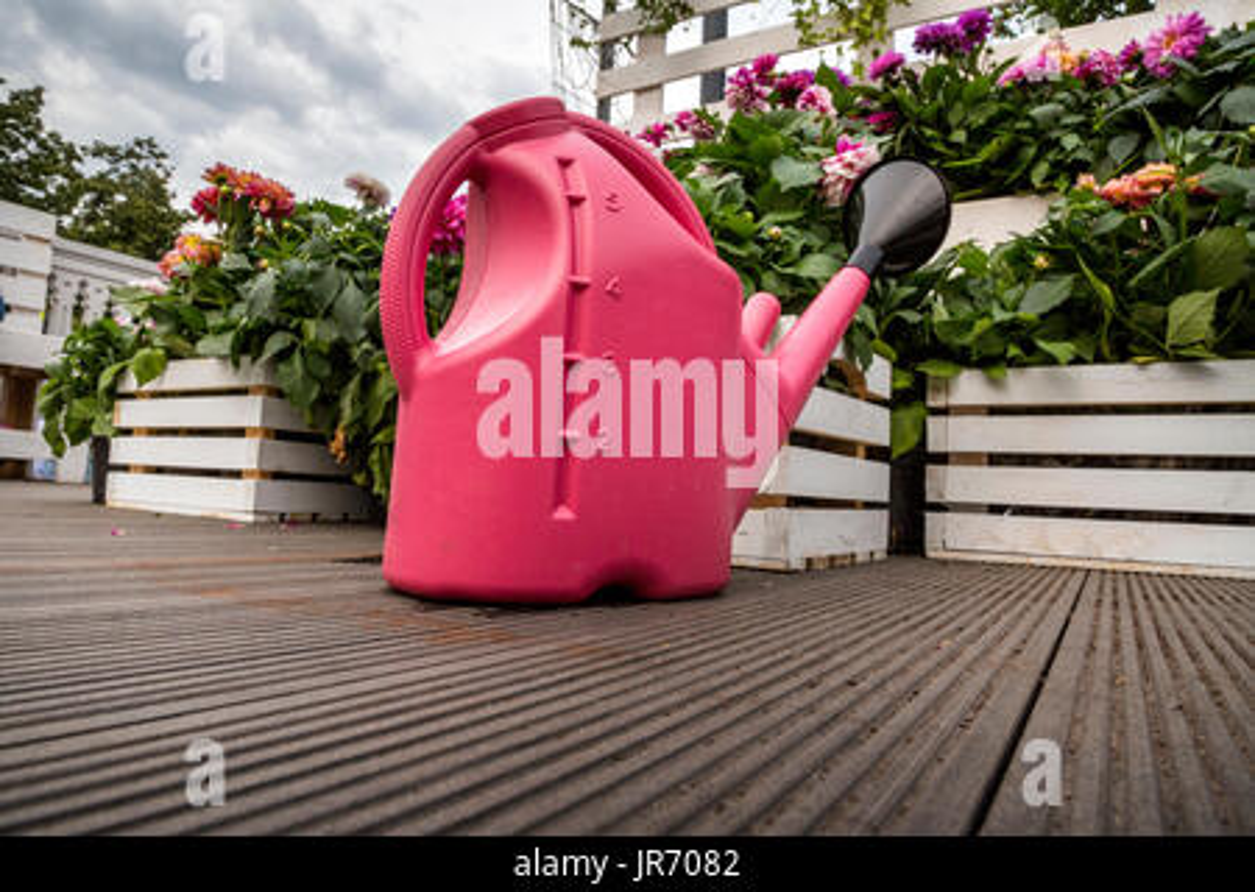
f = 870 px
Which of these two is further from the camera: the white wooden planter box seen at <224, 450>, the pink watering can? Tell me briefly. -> I think the white wooden planter box.
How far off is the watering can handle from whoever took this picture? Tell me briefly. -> 60.5 centimetres from the camera.
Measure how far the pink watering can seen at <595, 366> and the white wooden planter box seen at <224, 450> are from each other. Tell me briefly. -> I'd say 84.2 centimetres.
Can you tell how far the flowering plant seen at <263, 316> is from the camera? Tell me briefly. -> 116.4 centimetres from the camera.
